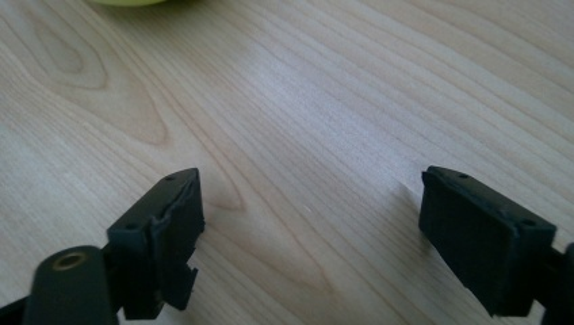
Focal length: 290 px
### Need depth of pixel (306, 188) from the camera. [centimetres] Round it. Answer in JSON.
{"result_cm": 11}

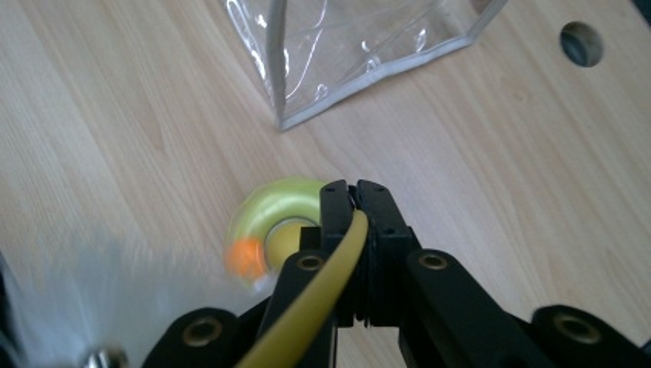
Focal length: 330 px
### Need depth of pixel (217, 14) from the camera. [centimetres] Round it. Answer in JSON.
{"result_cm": 28}

